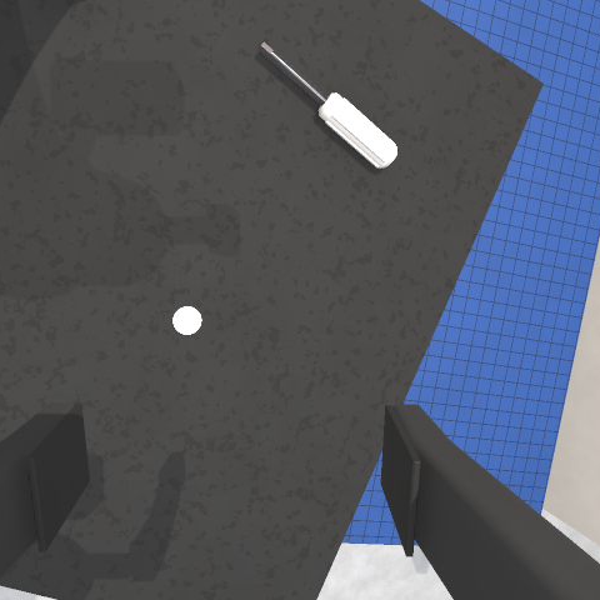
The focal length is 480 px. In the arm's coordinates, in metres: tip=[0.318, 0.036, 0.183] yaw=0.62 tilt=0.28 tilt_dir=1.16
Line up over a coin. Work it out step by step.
Coin: at (186, 320)
Where the gripper would land: (178, 310)
Offset right in the picture ≈ 0.007 m
Offset up in the picture ≈ -0.009 m
Picture right, in the arm's axes = (cos(yaw), sin(yaw)) = (cos(0.62), sin(0.62)) = (0.814, 0.581)
Picture up, in the arm's axes = (-sin(yaw), cos(yaw)) = (-0.581, 0.814)
Move = offset right · picture right + offset up · picture up = 0.007 · (0.814, 0.581) + (-0.009) · (-0.581, 0.814) = (0.011, -0.003) m
Goal = tip + move = (0.318, 0.036) + (0.011, -0.003) = (0.329, 0.033) m
Distance to move = √(0.011² + (-0.003)²) = 0.011 m
Lined up already (within 0.02 m)? 0.011 < 0.02, so yes
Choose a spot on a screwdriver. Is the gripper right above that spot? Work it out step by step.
Screwdriver: at (343, 116)
Where the gripper would land: (178, 310)
Offset right in the picture ≈ 0.131 m
Offset up in the picture ≈ 0.152 m
Picture right, in the arm's axes = (cos(yaw), sin(yaw)) = (cos(0.62), sin(0.62)) = (0.814, 0.581)
Picture up, in the arm's axes = (-sin(yaw), cos(yaw)) = (-0.581, 0.814)
Move = offset right · picture right + offset up · picture up = 0.131 · (0.814, 0.581) + 0.152 · (-0.581, 0.814) = (0.018, 0.200) m
Goal = tip + move = (0.318, 0.036) + (0.018, 0.200) = (0.336, 0.236) m
Distance to move = √(0.018² + 0.200²) = 0.201 m
Lined up (within 0.02 m)? 0.201 ≥ 0.02, so no
